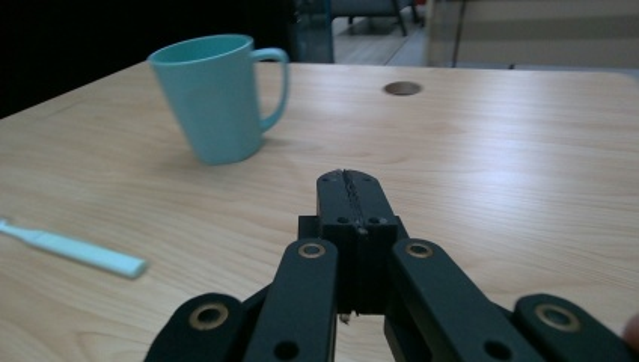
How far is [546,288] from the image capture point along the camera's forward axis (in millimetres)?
179

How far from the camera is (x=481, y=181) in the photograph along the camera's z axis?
258 millimetres

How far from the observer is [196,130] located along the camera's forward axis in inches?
11.17

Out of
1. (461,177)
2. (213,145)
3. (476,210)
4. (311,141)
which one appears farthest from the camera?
(311,141)

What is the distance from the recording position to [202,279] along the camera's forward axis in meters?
0.21

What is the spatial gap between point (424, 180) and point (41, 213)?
1.076 ft

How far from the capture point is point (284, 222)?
24.2 centimetres

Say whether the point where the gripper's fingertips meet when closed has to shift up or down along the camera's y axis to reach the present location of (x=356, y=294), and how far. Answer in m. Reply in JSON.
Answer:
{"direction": "down", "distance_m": 0.022}

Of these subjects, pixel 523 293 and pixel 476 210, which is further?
pixel 476 210

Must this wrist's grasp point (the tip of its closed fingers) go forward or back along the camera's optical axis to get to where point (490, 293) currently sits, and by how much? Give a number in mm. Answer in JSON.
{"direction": "forward", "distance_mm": 68}

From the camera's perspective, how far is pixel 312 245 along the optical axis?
7.4 cm

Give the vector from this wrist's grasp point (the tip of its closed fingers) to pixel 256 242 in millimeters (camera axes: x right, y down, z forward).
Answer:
(-52, 36, 116)

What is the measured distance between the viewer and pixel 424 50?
145.7 cm

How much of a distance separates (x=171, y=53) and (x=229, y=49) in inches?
2.04

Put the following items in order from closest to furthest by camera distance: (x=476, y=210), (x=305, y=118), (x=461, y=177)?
(x=476, y=210) → (x=461, y=177) → (x=305, y=118)

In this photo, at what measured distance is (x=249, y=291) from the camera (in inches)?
7.71

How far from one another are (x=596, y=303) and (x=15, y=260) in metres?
0.37

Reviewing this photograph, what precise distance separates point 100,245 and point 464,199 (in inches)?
10.78

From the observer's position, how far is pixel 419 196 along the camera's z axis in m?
0.25

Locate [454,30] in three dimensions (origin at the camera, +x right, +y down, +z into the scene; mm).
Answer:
(548, -606, 1318)

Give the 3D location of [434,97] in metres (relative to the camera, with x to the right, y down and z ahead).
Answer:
(0.138, -0.099, 0.390)

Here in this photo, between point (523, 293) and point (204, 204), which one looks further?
point (204, 204)

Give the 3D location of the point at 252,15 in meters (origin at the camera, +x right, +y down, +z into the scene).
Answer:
(-0.294, -0.727, 1.441)

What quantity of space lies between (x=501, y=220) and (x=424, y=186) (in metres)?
0.06

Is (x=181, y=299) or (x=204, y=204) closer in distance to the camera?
(x=181, y=299)

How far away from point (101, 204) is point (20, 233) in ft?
0.19

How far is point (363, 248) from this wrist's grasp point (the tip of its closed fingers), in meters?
0.04
